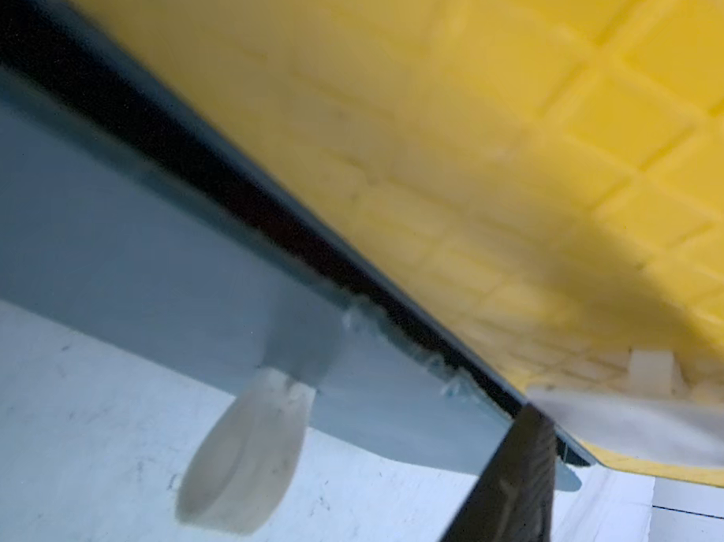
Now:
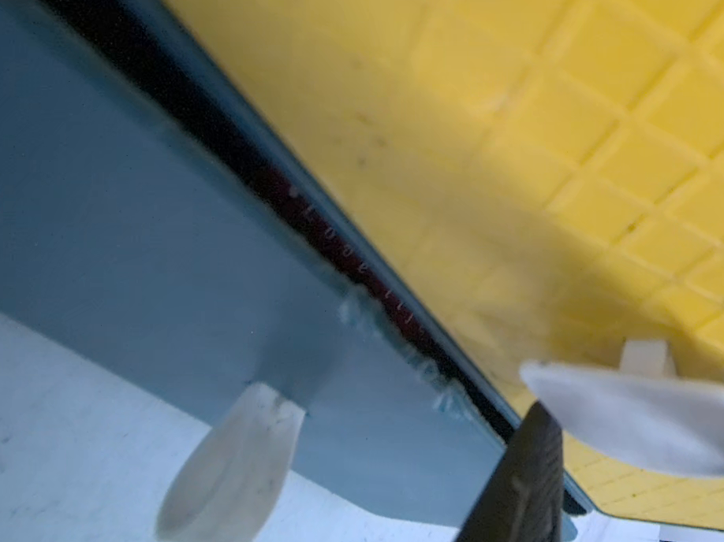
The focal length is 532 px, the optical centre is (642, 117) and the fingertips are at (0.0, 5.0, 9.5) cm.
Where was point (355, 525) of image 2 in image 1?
[370, 461]
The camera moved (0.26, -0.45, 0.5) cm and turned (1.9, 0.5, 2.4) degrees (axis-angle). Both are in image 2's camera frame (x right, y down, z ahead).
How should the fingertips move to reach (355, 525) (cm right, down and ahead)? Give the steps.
In image 1: (370, 461)
Lens distortion: small, but non-square pixels can throw off triangulation
Depth by eye ~ 16.8 cm
Right of the camera ~ -9.1 cm
Down from the camera ~ 12.1 cm
Offset = (right, down, depth) - fingertips = (-9.1, 12.1, 16.8) - (0.0, 5.0, 9.5) = (-9.1, 7.1, 7.3) cm
Between the fingers? no
